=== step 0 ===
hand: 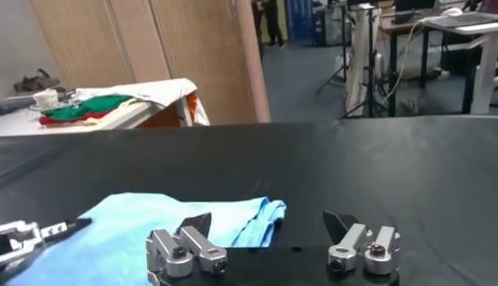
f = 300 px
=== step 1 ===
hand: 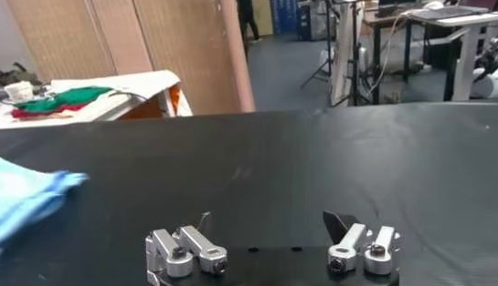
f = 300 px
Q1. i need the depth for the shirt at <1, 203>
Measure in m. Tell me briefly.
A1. About 0.41 meters.

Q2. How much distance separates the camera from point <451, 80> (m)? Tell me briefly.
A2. I'd estimate 2.08 meters.

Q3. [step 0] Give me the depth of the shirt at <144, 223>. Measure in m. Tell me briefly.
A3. About 0.36 meters.

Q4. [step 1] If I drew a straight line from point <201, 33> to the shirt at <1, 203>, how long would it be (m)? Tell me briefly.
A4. I get 1.71 meters.

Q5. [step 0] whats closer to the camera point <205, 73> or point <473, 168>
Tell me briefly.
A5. That would be point <473, 168>.

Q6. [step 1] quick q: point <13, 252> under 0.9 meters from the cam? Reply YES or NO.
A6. YES

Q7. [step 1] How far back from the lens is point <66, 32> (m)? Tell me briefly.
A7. Close to 2.10 meters.

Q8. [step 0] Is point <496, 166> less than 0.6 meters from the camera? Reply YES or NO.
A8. YES

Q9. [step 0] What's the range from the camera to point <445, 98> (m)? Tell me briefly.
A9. It's about 2.75 meters away.

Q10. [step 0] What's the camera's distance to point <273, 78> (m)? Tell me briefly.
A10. Point <273, 78> sits about 4.39 meters away.

